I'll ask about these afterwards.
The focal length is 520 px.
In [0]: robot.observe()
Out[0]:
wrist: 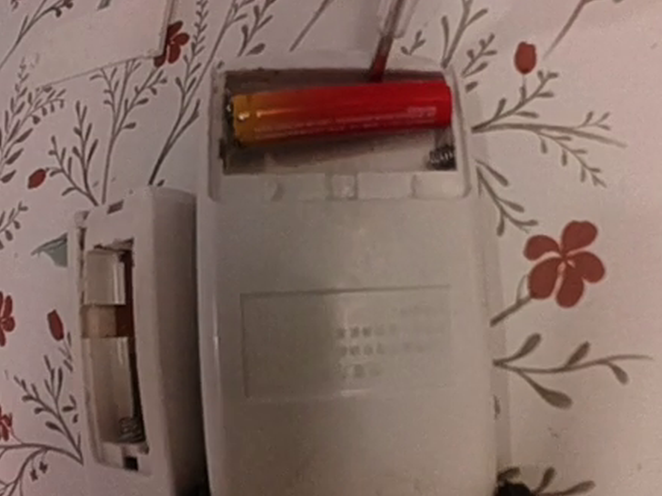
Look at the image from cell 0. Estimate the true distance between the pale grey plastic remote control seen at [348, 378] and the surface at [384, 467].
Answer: 1.7 centimetres
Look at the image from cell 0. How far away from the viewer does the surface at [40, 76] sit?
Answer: 16.0 centimetres
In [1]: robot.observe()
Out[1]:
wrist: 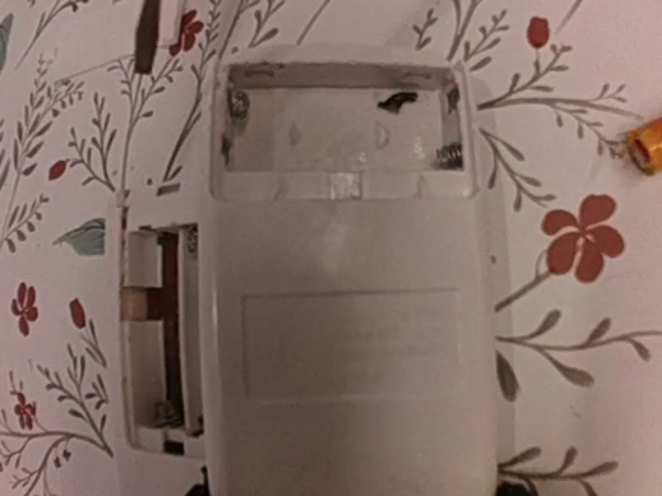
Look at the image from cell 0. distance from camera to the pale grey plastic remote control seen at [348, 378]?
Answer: 8.5 centimetres
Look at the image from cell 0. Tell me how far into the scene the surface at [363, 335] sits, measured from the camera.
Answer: 8.6 centimetres
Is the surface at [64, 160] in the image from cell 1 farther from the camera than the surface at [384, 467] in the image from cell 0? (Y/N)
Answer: Y
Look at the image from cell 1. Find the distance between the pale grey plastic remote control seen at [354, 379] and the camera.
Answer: 8.5 centimetres
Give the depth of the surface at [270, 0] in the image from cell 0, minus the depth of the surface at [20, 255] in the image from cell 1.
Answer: -2.8 centimetres
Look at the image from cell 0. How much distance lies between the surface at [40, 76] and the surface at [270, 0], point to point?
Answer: 9.2 centimetres
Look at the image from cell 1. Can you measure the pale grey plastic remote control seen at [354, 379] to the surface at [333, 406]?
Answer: 0.6 centimetres
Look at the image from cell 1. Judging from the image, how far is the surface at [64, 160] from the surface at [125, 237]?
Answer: 6.3 centimetres
